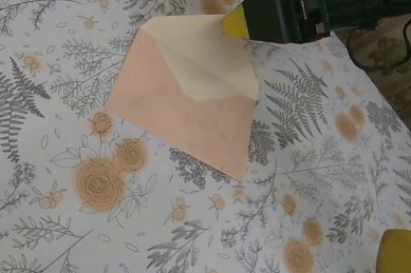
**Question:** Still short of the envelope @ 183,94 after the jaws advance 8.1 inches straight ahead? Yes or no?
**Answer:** Yes

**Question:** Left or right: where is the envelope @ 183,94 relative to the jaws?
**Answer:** Right

